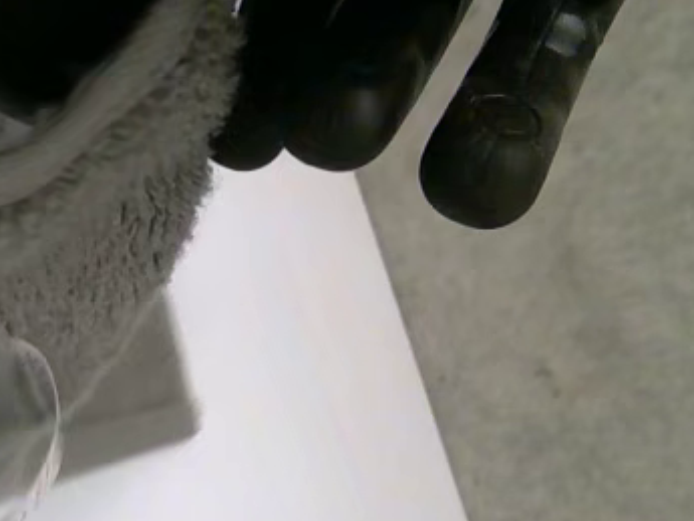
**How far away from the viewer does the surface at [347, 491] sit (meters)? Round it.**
About 0.57 meters

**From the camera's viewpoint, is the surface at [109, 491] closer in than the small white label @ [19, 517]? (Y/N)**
N

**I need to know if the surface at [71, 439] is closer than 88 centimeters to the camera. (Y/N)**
Y

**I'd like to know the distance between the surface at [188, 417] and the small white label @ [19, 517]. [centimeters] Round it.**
About 13 centimeters

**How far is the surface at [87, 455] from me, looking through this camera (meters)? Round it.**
About 0.37 meters

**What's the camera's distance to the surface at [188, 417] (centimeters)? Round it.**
About 44 centimeters

